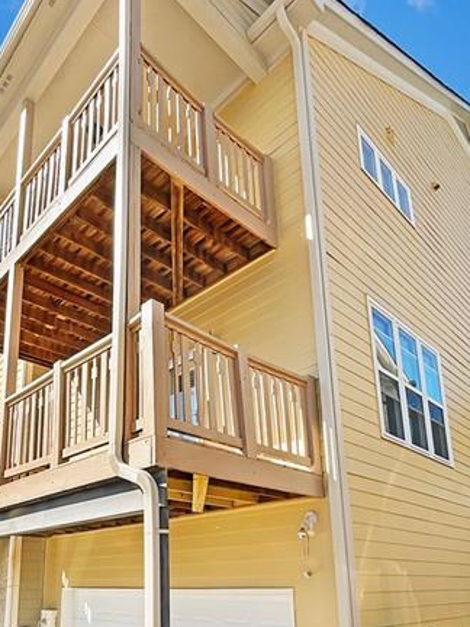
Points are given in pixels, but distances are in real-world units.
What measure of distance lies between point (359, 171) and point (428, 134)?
15.3ft

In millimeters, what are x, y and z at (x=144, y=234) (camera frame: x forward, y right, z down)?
(8124, -1231, -1056)

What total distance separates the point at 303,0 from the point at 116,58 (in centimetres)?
330

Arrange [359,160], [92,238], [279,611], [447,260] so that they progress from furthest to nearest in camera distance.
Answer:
1. [447,260]
2. [359,160]
3. [92,238]
4. [279,611]

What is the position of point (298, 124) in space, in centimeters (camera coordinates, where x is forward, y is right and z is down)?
(866, 85, -261)

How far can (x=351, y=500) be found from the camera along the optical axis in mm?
6999

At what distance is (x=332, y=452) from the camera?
273 inches

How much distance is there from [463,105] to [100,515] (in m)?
12.6

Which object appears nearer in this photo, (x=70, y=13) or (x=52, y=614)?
(x=70, y=13)

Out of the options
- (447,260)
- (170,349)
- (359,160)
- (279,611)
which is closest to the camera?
(170,349)

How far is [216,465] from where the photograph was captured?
5.60m

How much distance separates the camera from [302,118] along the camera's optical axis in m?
8.60

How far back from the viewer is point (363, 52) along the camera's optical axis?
36.1 ft

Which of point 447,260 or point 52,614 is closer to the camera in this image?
point 52,614

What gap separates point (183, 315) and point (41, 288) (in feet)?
7.33

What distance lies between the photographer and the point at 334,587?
6390mm

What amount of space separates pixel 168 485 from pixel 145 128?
3.78 m

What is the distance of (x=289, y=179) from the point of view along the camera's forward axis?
8559 millimetres

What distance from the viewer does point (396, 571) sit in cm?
756

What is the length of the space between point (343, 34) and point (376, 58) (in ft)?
4.41

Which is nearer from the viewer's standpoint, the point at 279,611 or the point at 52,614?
the point at 279,611

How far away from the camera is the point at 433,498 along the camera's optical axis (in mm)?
9345

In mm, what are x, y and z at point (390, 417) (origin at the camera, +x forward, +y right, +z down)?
(8592, 2112, 1435)
